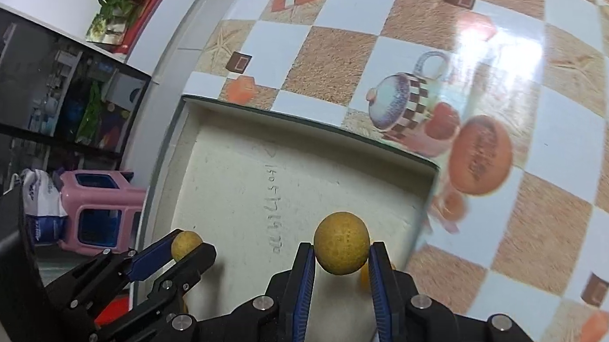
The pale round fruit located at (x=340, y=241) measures 2 cm across.
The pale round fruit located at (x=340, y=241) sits 11 cm from the camera.
